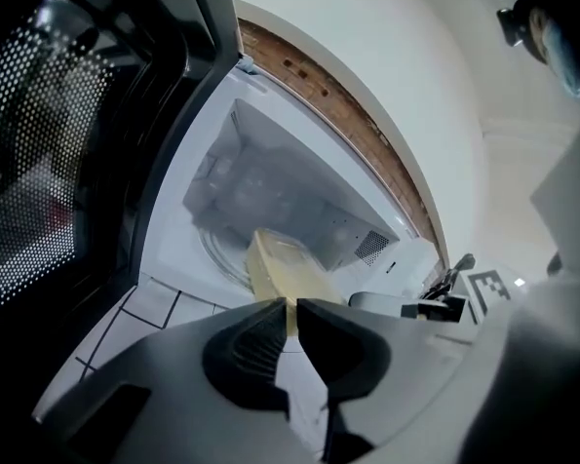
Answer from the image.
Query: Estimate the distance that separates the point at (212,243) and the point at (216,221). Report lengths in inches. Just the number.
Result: 3.6
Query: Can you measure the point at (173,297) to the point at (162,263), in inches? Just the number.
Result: 2.0
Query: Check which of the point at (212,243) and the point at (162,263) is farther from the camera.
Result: point at (212,243)
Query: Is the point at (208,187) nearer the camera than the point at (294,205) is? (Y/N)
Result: Y
